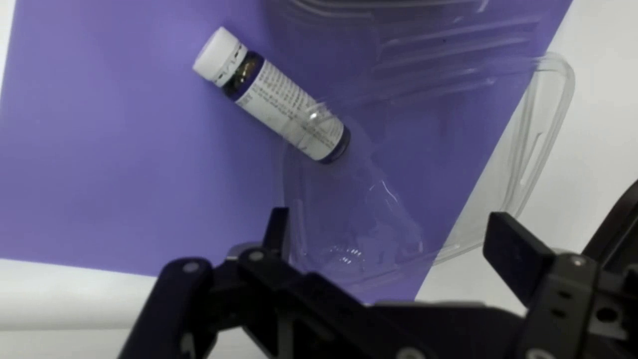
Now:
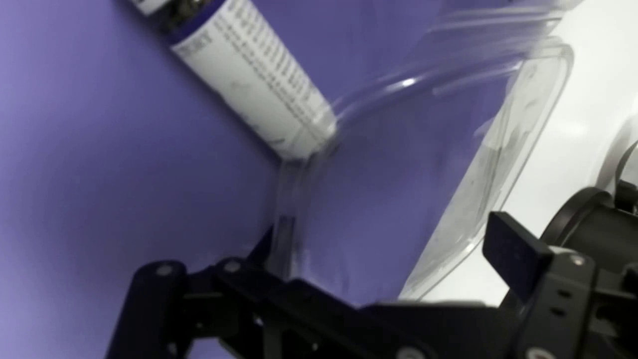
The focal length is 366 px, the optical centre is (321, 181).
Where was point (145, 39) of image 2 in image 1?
[221, 96]
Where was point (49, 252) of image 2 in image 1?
[182, 216]
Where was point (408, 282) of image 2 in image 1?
[442, 248]
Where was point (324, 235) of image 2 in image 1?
[356, 208]
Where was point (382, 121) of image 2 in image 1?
[394, 122]
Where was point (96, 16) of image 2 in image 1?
[196, 89]
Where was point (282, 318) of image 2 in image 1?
on the gripper
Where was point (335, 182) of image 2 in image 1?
[359, 170]
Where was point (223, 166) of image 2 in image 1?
[274, 164]
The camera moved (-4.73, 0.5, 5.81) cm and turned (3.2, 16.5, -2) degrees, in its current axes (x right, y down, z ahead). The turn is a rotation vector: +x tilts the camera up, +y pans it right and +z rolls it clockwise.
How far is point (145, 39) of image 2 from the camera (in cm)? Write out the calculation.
In image 1: (221, 96)
Lens distortion: small
Without the rotation = (221, 96) rotated by (-3.2, -16.5, 2) degrees = (100, 102)
Parallax in y = 102 - 39 = 63 px
Pixels from centre = 102 - 181 = -79 px
Depth = (focal length · move down - pixels from centre · move ahead) / parallax = (366 · 0.5 - (-79) · 5.81) / 63 = (183 - (-458.99)) / 63 = 641.99 / 63 = 10.2 cm
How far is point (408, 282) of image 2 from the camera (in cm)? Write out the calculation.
In image 1: (442, 248)
Lens distortion: small
Without the rotation = (442, 248) rotated by (-3.2, -16.5, 2) degrees = (331, 268)
Parallax in x = 331 - 408 = -77 px
Pixels from centre = 331 - 321 = 10 px
Depth = (focal length · move right - pixels from centre · move ahead) / parallax = (366 · (-4.73) - 10 · 5.81) / (-77) = (-1731.18 - 58.1) / (-77) = -1789.28 / (-77) = 23.2 cm
